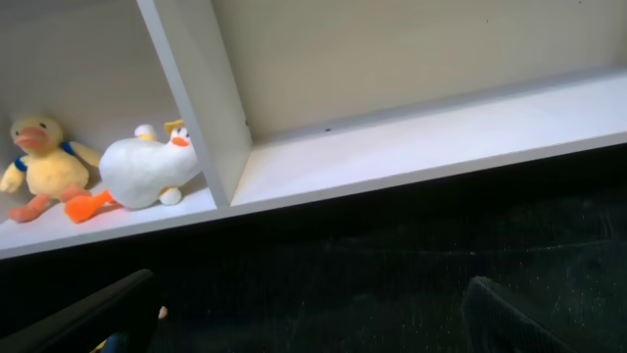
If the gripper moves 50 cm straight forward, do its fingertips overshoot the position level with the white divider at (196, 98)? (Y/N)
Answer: Y
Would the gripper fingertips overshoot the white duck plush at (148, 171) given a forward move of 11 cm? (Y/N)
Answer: N
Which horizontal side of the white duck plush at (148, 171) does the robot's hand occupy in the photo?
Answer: right
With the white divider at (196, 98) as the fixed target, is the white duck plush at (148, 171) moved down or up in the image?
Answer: up
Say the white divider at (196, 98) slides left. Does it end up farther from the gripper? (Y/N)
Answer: Y
